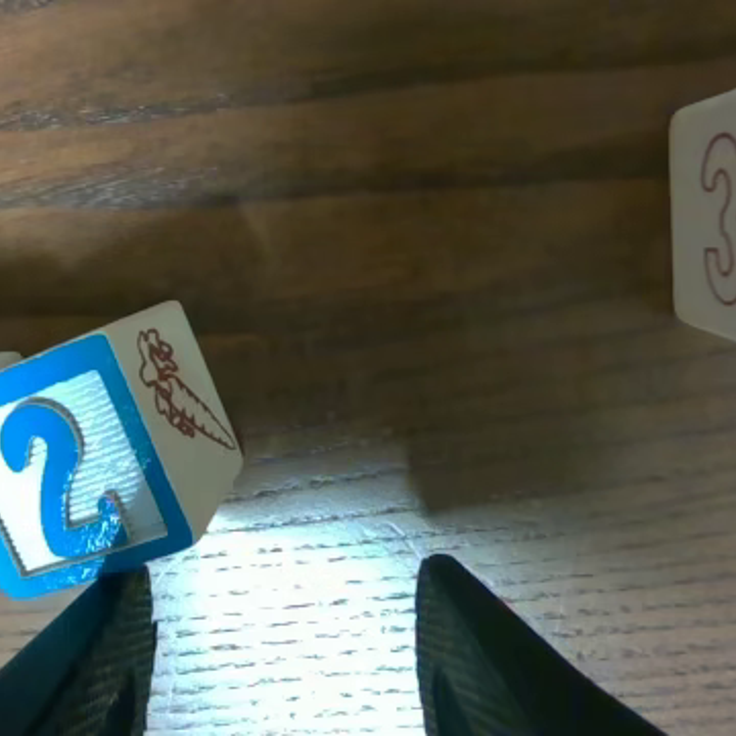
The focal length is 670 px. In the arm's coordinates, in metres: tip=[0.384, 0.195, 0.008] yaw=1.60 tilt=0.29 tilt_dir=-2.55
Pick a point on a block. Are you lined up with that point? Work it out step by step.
Block: pixel (84, 442)
Where the gripper would land: (293, 550)
Error right in the image ≈ -0.021 m
Error up in the image ≈ 0.028 m
Image right, in the arm's axes = (cos(yaw), sin(yaw)) = (cos(1.60), sin(1.60)) = (-0.029, 1.000)
Image up, in the arm's axes = (-sin(yaw), cos(yaw)) = (-1.000, -0.029)
Move = error right * image right + error up * image up = -0.021 * (-0.029, 1.000) + 0.028 * (-1.000, -0.029) = (-0.027, -0.022) m
Goal = tip + move = (0.384, 0.195) + (-0.027, -0.022) = (0.357, 0.173) m
Length of the move = sqrt((-0.027)^2 + (-0.022)^2) = 0.035 m
Lined up (within 0.02 m)? 0.035 >= 0.02, so no
